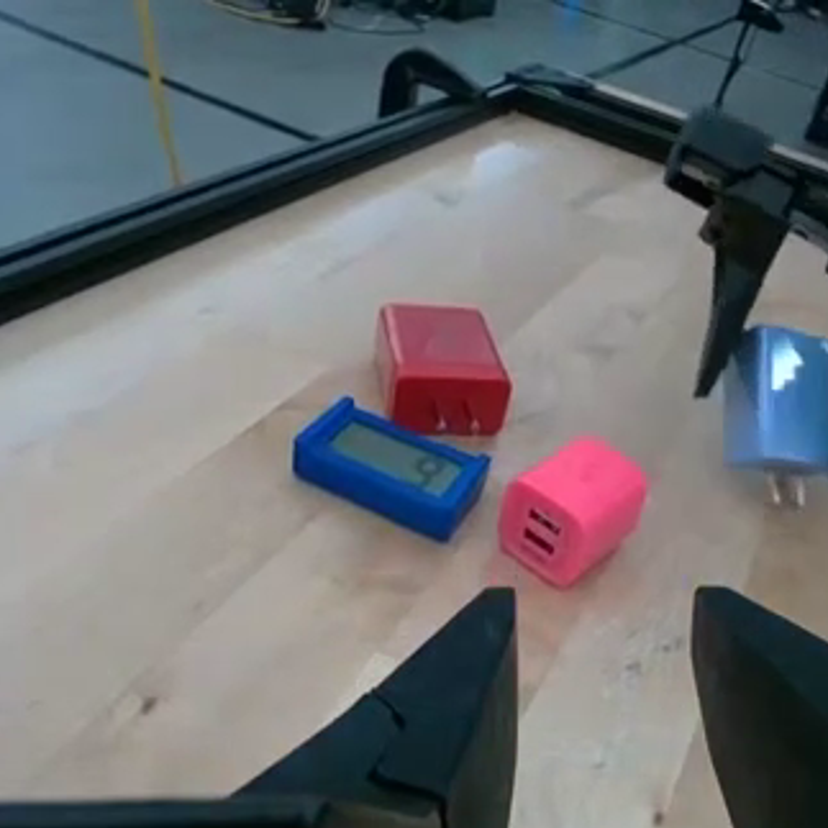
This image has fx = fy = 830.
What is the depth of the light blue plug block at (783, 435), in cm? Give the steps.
Real span ≈ 7.3 cm
Opposite edges: (783, 326), (783, 501)
Span in pixels = 501 - 326 = 175 px
Distance = focal length × real span / span in pixels = 830 × 7.3 / 175 = 34.6 cm
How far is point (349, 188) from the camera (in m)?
0.502
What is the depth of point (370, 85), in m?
3.496
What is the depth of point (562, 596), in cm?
28.0
